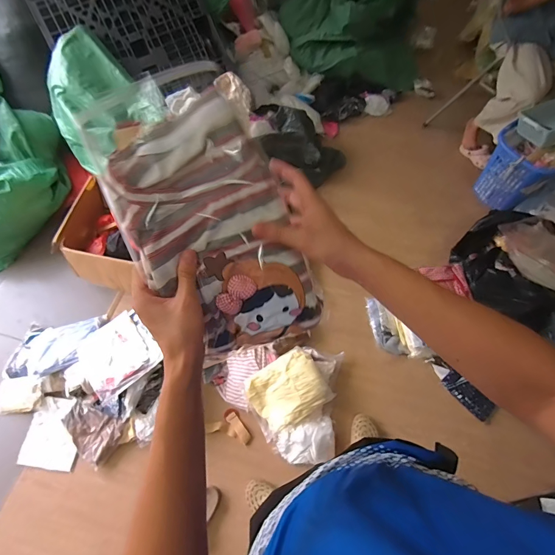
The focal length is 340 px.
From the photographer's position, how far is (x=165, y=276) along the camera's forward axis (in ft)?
1.260

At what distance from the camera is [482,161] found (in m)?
1.976

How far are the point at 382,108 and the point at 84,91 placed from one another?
1667mm

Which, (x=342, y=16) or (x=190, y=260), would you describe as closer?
(x=190, y=260)

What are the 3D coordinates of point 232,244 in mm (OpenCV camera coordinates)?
(-50, -37, 387)

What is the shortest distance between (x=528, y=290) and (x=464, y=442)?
62.2 cm

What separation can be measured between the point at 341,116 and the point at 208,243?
1.981m

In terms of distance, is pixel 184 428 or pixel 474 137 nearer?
pixel 184 428

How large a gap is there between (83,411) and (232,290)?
129.9 centimetres

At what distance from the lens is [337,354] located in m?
1.537

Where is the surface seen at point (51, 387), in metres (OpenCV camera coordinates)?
(-0.928, 0.451, 1.412)

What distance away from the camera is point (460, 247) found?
1574 mm

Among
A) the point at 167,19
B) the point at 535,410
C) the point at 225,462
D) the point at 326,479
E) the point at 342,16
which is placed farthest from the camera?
the point at 342,16

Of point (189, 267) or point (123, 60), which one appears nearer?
point (189, 267)

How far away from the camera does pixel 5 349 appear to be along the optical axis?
4.994 feet

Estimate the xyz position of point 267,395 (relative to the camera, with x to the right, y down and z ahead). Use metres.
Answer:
(-0.041, 0.479, 1.391)

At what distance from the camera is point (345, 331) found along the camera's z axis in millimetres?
1522

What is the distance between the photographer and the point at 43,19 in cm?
159.8

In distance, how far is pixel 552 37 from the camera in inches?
60.62

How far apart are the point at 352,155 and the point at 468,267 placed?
940mm

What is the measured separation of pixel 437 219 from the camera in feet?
5.862

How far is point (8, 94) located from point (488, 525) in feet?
8.119

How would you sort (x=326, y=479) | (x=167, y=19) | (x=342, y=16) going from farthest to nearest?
(x=342, y=16), (x=167, y=19), (x=326, y=479)
